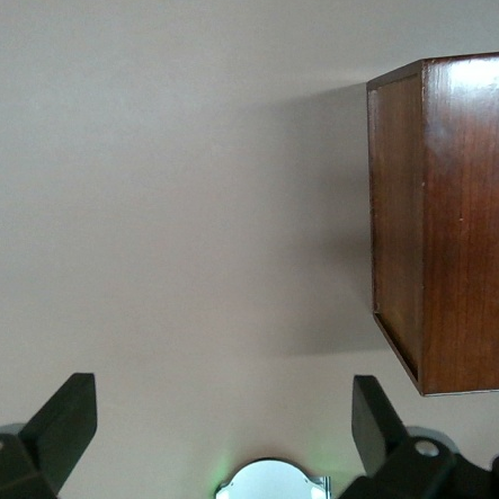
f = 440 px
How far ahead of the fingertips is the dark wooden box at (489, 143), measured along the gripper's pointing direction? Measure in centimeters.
25.9 centimeters

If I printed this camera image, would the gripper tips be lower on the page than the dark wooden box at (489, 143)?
yes

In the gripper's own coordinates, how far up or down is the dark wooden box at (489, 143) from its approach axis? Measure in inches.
up 4.9 inches

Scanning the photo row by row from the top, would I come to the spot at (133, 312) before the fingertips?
yes

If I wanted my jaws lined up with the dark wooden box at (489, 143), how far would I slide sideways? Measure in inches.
right 9.3 inches

